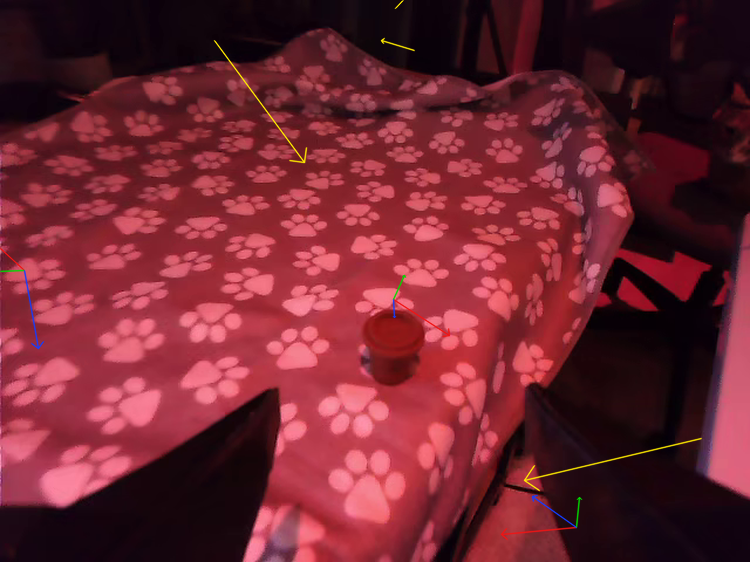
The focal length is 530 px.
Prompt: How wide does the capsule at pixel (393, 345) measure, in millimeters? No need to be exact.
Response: 25 millimeters

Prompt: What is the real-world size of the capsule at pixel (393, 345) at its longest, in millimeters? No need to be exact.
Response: 37 millimeters

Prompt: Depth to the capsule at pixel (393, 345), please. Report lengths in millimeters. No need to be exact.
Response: 249 millimeters

